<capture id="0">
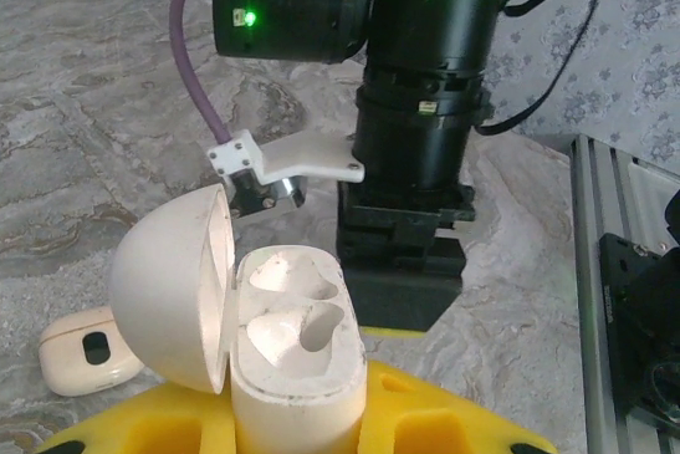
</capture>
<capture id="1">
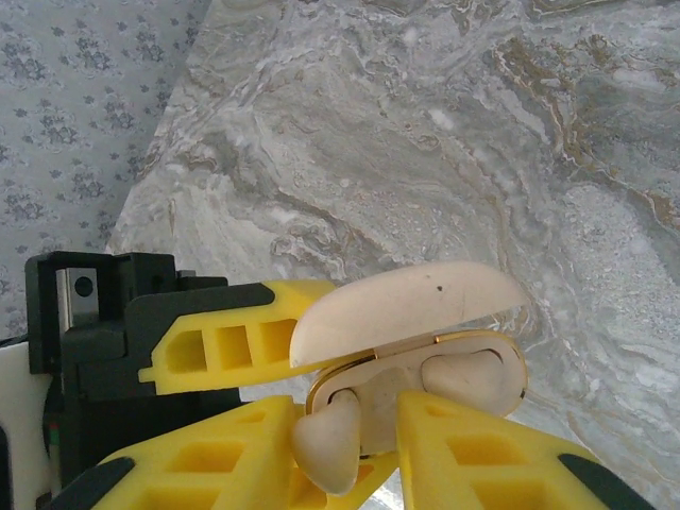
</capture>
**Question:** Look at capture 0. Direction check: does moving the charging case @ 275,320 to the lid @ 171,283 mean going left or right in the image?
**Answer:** Left.

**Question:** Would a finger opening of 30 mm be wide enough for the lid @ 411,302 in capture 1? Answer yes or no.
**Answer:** Yes.

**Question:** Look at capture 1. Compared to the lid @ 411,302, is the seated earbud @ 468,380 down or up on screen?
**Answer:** Down.

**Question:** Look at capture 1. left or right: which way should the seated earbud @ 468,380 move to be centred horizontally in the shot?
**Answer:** Left.

